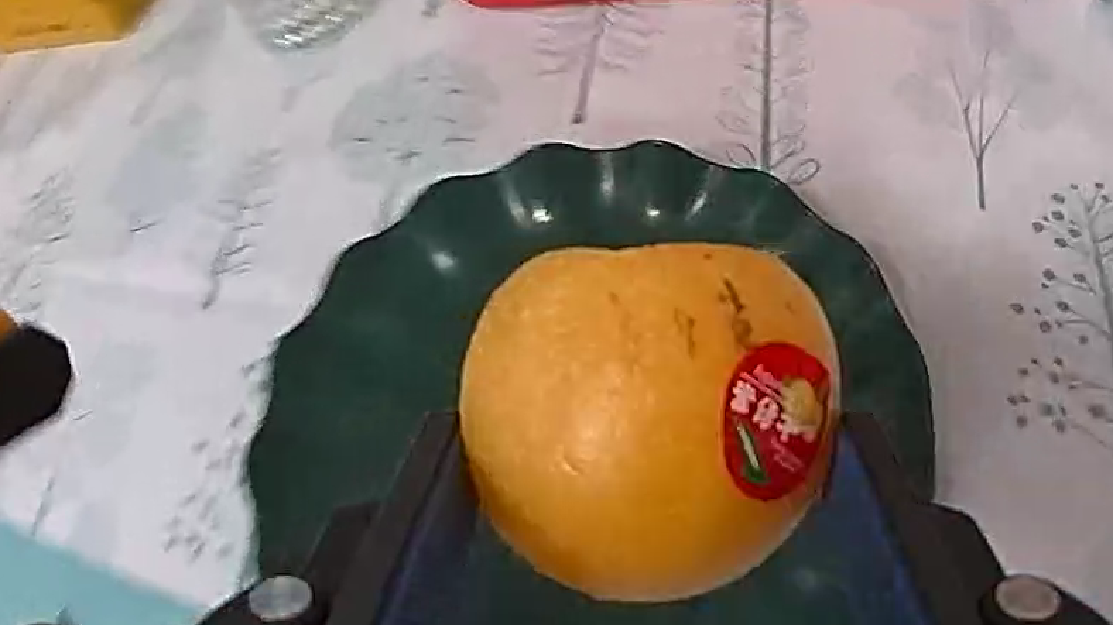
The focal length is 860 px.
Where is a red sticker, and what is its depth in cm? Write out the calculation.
Position in the image: (773, 418)
Endpoints: (771, 501), (786, 343)
Apparent span = √((786 - 771)² + (501 - 343)²) = 159 px
True span ≈ 2.0 cm
Depth = focal length · true span / apparent span = 860 · 2.0 / 159 = 10.8 cm
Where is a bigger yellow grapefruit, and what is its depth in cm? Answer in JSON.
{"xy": [647, 418], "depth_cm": 10.1}
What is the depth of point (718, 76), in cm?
39.3
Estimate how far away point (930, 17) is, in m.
0.394
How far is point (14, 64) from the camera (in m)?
0.525
